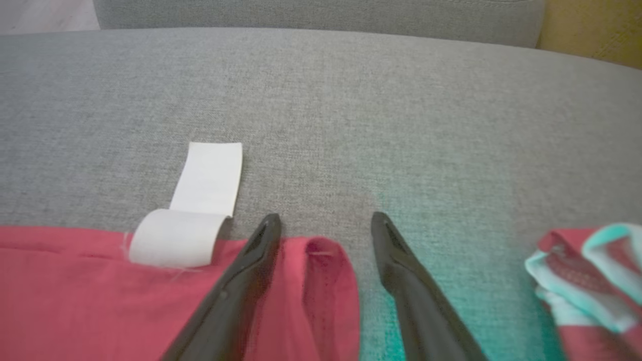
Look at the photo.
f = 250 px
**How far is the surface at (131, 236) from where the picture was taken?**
It's about 92 mm away.

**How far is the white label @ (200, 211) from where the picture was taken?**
It's about 99 mm away.

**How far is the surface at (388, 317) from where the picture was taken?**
It's about 88 mm away.

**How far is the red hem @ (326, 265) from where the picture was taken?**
It's about 88 mm away.

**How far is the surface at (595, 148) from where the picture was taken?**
It's about 129 mm away.

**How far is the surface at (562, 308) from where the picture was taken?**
It's about 75 mm away.

